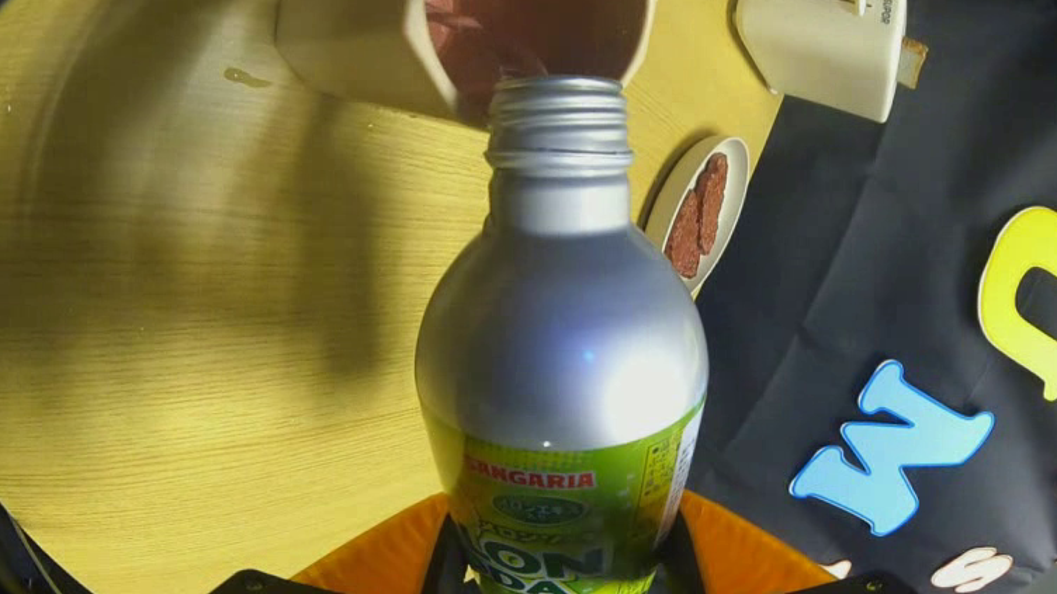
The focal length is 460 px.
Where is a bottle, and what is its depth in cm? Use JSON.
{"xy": [562, 358], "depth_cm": 7.5}
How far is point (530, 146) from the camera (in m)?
0.075
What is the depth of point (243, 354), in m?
0.182
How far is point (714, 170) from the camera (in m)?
0.460
